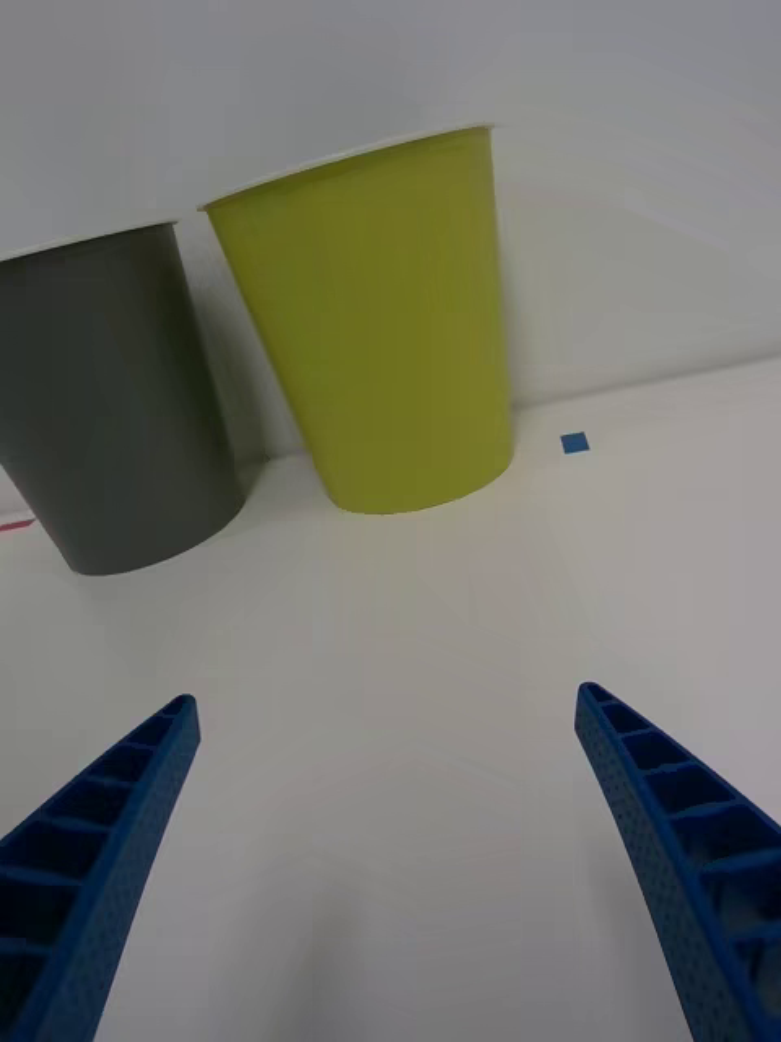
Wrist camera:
> 32 cm: is the light green bin at (x=381, y=310) wider than that? Return JSON.
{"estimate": false}
> Estimate, in the real 3D scene, the distance from the light green bin at (x=381, y=310) to the gray bin at (x=109, y=411). [centimeters] Round it. Return JSON.
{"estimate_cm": 20}
